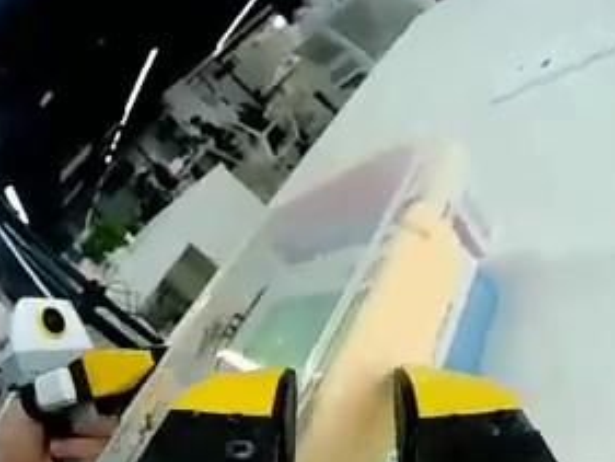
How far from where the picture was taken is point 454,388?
3.94 inches

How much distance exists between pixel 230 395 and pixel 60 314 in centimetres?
27.7

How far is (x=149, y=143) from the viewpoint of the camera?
16.243 feet

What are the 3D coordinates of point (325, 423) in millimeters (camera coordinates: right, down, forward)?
(4, 51, 115)

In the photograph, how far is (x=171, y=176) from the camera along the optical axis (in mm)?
4911

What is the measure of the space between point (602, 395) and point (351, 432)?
4.13 inches

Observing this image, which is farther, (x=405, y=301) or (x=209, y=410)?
(x=405, y=301)

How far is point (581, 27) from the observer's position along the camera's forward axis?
1.130 ft

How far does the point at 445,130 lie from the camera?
43.7 centimetres

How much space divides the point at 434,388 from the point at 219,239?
2044 millimetres

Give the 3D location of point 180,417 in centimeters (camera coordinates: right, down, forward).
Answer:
(-2.7, 4.0, 9.0)

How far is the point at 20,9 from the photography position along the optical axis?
277.9 centimetres

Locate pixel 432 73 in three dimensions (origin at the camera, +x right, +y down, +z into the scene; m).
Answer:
(0.174, -0.218, 0.604)

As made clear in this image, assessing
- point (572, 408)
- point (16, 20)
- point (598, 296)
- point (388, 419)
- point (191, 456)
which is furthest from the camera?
point (16, 20)

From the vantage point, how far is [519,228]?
0.255 m

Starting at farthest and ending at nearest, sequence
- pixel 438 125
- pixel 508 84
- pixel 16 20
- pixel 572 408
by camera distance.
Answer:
1. pixel 16 20
2. pixel 438 125
3. pixel 508 84
4. pixel 572 408

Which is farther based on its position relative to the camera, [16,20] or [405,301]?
[16,20]

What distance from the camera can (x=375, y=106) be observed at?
713mm

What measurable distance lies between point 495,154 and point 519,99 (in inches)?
2.78

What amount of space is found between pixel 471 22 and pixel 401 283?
0.628 m

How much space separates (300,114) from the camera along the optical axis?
12.353 feet

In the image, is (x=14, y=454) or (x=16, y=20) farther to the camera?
(x=16, y=20)

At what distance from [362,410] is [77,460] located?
0.875 ft
